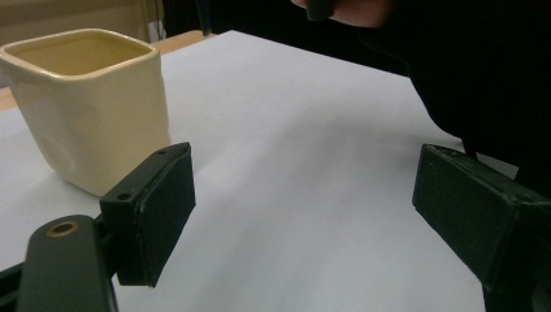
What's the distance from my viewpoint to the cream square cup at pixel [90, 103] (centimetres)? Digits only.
18.3

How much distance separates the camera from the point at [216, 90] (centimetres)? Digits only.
41.6

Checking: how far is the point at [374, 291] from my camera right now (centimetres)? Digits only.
20.5

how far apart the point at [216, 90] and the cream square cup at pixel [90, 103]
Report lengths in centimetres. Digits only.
24.4

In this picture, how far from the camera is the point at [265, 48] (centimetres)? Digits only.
56.7

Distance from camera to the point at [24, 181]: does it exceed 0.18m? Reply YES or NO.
YES

